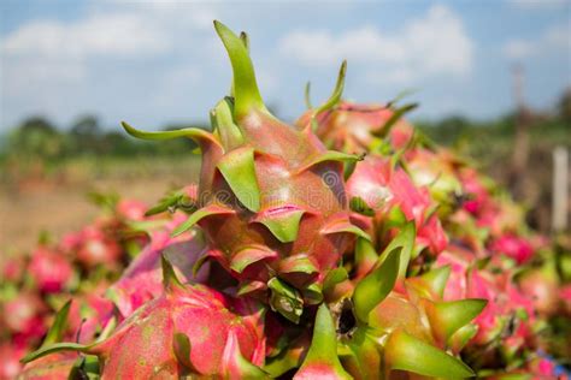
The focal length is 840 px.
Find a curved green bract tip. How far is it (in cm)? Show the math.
Location: (241, 73)
Endpoints: (219, 22), (249, 112)
Size in the image = √((249 - 219)² + (112 - 22)²) = 95 px
Actual size ≈ 5.4 cm
Depth = focal length × actual size / size in the image = 840 × 5.4 / 95 = 47.7 cm
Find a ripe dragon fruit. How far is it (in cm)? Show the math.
Location: (268, 194)
Endpoints: (217, 23), (306, 302)
Size in the image = √((306 - 217)² + (302 - 23)²) = 293 px
Actual size ≈ 16.4 cm
Depth = focal length × actual size / size in the image = 840 × 16.4 / 293 = 47.0 cm
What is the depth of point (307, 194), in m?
0.47
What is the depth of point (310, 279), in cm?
47.3
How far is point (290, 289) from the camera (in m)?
0.47
